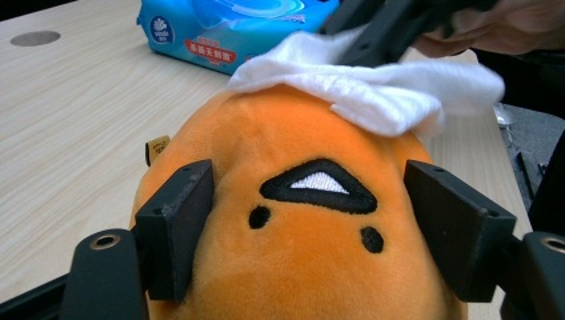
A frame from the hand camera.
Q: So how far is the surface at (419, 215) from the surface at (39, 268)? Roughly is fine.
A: Around 18 cm.
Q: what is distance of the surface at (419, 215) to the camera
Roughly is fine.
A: Around 9 cm.
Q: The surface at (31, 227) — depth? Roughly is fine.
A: Around 16 cm.
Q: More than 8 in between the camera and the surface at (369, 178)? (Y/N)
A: N.
